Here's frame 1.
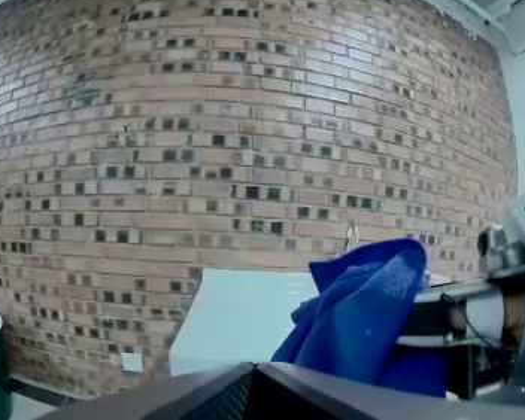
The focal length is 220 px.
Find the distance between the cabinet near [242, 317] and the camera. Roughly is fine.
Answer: 454 mm
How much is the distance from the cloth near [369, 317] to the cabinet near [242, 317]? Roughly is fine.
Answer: 393 mm
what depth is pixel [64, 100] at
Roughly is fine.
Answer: 737 mm
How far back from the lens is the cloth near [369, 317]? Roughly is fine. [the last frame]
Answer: 119 mm
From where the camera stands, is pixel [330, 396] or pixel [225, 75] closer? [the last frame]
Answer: pixel [330, 396]
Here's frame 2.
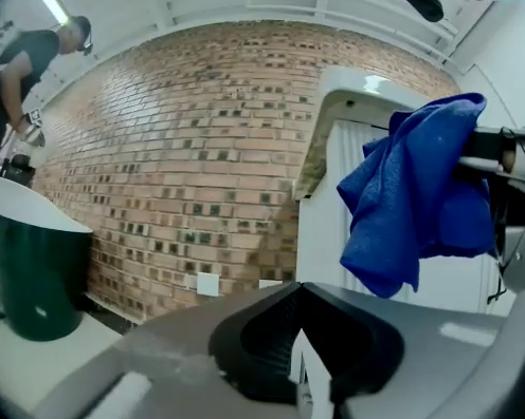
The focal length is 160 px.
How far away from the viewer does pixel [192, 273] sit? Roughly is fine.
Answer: 627 mm
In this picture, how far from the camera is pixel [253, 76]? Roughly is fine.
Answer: 775 mm
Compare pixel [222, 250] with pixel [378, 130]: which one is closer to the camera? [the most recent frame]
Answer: pixel [378, 130]
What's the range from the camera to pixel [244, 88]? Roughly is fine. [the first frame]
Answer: 832 mm
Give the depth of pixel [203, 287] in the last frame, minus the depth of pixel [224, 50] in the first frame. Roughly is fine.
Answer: -222 mm
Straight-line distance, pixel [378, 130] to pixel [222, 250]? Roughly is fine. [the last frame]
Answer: 620 mm
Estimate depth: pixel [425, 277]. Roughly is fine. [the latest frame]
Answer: 126 mm
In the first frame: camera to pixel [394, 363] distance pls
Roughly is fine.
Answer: 113 mm
